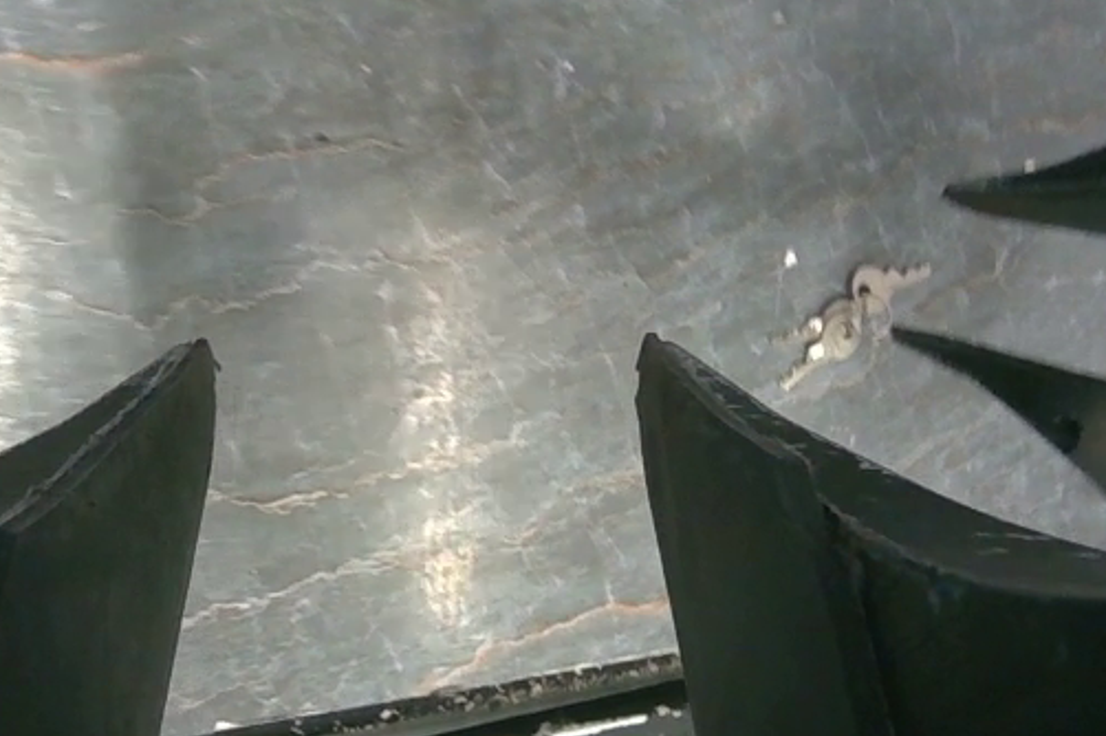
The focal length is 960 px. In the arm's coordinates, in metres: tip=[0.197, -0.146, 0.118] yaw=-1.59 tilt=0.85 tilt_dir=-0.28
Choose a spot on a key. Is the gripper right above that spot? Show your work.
Key: at (875, 283)
Spot straight below the gripper: (315, 289)
Offset right in the picture ≈ 0.181 m
Offset up in the picture ≈ -0.005 m
Picture right, in the arm's axes = (cos(yaw), sin(yaw)) = (cos(-1.59), sin(-1.59)) = (-0.019, -1.000)
Picture up, in the arm's axes = (-sin(yaw), cos(yaw)) = (1.000, -0.019)
Move = offset right * picture right + offset up * picture up = 0.181 * (-0.019, -1.000) + (-0.005) * (1.000, -0.019) = (-0.008, -0.181) m
New position = tip + move = (0.197, -0.146) + (-0.008, -0.181) = (0.189, -0.327) m
Distance to move = sqrt((-0.008)^2 + (-0.181)^2) = 0.181 m
Lined up (within 0.02 m)? 0.181 >= 0.02, so no
